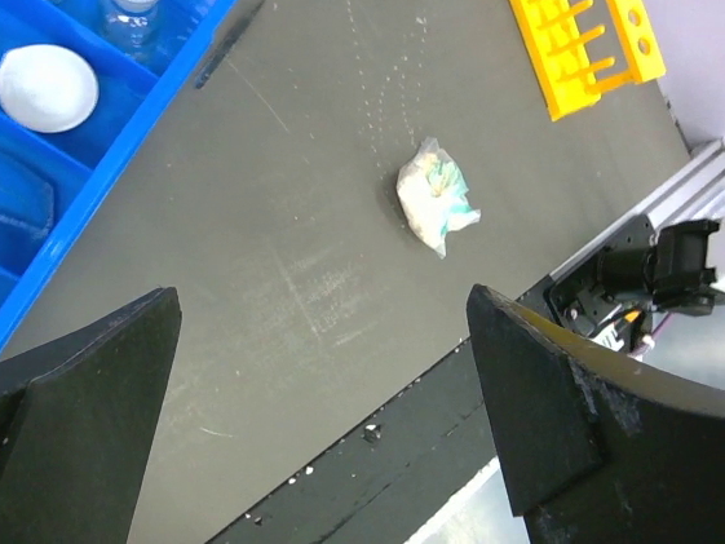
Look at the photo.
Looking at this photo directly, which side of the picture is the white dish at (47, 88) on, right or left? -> left
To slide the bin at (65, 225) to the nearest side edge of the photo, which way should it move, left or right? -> left
